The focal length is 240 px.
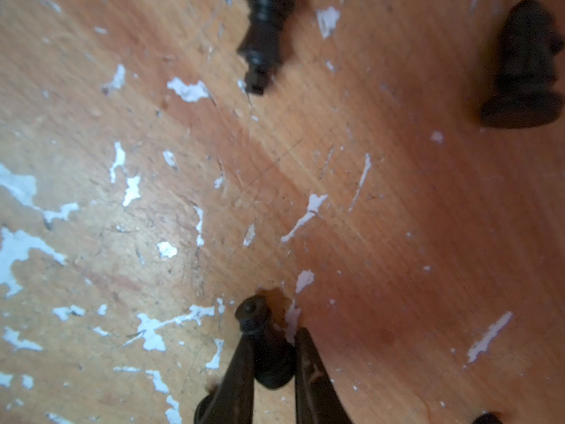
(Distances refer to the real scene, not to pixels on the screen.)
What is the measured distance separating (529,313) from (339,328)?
88mm

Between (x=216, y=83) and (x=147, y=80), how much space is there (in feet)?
0.065

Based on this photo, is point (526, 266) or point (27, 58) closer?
point (27, 58)

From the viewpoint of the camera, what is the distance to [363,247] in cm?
9.2

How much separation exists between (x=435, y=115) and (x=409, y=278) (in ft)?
0.191

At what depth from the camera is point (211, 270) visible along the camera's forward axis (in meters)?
0.087

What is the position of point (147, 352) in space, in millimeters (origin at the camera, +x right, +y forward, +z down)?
(-54, 94, 52)

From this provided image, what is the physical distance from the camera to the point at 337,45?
0.232 feet

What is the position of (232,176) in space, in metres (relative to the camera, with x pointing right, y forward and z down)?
(-0.017, 0.078, -0.011)

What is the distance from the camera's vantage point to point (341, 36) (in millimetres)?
70

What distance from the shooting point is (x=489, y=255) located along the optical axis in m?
0.100

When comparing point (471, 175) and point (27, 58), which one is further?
point (471, 175)

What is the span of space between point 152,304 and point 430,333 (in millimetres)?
117

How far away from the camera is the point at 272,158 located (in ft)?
0.255

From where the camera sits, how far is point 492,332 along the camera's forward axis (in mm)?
112

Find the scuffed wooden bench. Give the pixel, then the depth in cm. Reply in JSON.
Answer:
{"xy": [420, 238], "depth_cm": 9.3}

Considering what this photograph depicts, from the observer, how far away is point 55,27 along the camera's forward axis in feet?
0.200

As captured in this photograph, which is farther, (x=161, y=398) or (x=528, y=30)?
(x=161, y=398)
